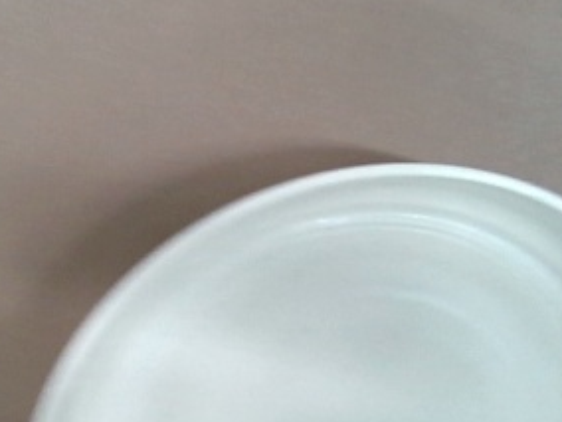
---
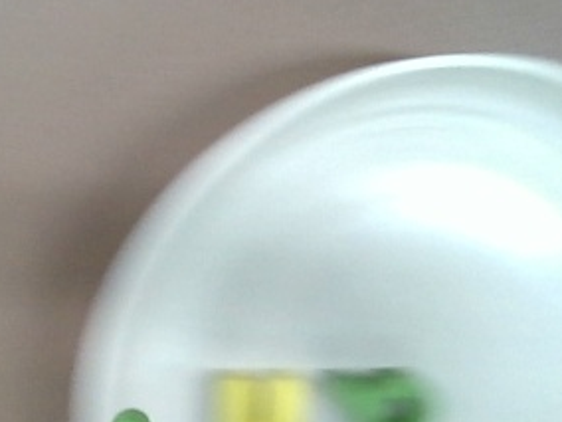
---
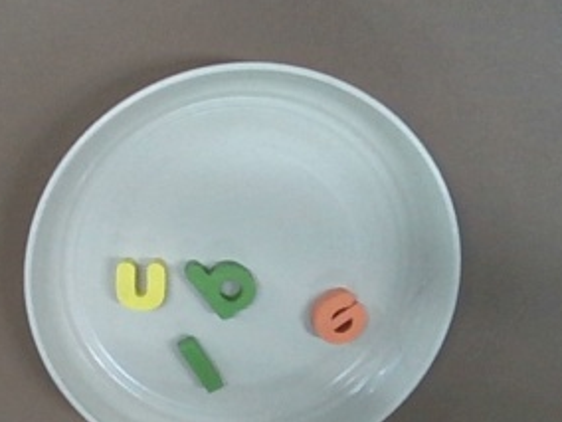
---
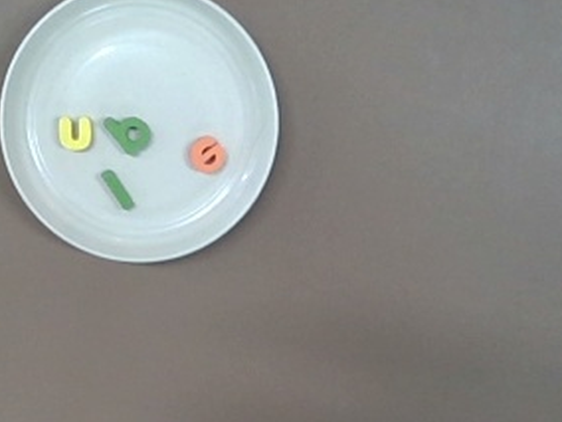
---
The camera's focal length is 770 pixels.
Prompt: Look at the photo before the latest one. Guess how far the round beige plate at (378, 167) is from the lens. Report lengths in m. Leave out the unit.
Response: 0.355

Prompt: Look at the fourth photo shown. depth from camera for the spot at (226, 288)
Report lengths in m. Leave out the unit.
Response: 0.600

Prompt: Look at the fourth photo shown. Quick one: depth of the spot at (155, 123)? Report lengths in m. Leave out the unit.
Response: 0.565

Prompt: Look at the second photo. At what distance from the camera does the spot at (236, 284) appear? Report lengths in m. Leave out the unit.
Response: 0.220

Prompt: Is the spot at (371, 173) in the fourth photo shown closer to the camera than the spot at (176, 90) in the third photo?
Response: no

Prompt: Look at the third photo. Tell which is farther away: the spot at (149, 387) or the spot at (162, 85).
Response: spot at (149, 387)

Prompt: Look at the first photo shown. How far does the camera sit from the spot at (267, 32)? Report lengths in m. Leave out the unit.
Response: 0.209

